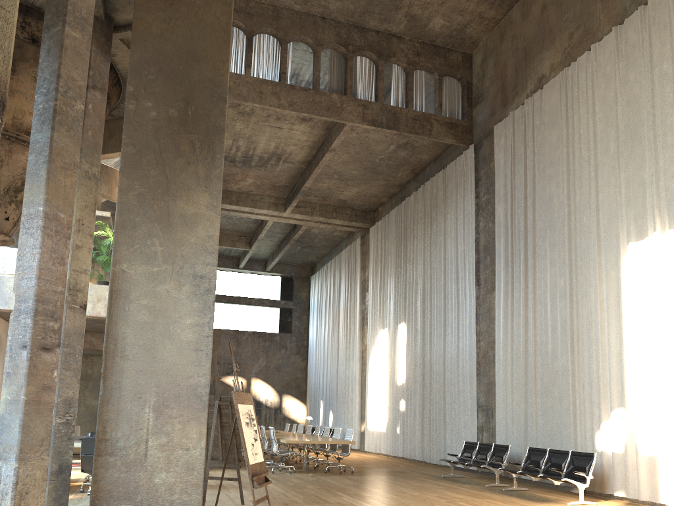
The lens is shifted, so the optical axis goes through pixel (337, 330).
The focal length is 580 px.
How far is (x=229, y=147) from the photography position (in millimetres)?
17727

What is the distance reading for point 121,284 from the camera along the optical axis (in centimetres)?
607

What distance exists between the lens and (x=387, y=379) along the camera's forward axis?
20.0 metres

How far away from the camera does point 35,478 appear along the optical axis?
5030 millimetres

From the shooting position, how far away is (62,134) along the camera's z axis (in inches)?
213

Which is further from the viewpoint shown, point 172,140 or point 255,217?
point 255,217

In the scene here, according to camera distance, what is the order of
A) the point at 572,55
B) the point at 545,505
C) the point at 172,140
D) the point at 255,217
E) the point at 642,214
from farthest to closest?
the point at 255,217
the point at 572,55
the point at 642,214
the point at 545,505
the point at 172,140

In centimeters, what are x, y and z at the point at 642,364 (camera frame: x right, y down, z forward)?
(513, 55, 970)

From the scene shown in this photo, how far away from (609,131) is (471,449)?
23.3ft

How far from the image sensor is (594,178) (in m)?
11.1

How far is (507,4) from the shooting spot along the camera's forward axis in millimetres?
14408

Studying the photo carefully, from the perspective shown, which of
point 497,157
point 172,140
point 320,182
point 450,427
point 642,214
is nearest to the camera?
point 172,140

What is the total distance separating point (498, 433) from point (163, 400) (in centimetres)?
947

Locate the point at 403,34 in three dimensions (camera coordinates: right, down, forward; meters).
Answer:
(1.81, -8.02, 15.64)

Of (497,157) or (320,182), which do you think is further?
(320,182)

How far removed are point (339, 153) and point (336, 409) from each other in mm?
11489

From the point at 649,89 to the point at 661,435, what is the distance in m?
5.84

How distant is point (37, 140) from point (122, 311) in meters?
1.79

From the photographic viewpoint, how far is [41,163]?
5.32 meters

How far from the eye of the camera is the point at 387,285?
67.8 feet

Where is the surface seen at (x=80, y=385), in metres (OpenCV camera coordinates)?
(-12.05, 2.53, 27.19)

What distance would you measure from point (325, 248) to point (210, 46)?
21333 mm

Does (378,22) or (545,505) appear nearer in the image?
(545,505)
